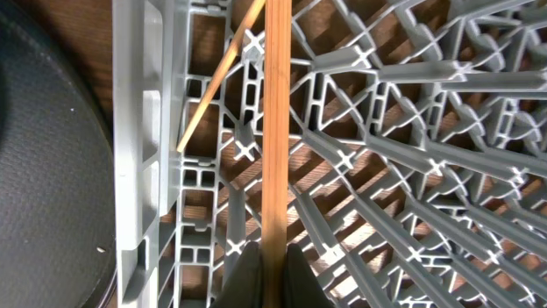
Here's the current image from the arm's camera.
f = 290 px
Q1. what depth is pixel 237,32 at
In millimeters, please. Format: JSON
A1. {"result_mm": 183}

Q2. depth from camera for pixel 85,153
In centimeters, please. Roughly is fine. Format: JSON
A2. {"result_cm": 22}

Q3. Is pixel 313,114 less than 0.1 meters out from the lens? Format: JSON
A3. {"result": false}

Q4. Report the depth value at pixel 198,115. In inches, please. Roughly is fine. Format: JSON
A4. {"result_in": 8}

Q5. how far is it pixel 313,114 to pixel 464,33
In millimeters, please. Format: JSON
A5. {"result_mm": 135}

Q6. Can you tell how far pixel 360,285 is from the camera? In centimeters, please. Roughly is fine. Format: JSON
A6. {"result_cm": 22}

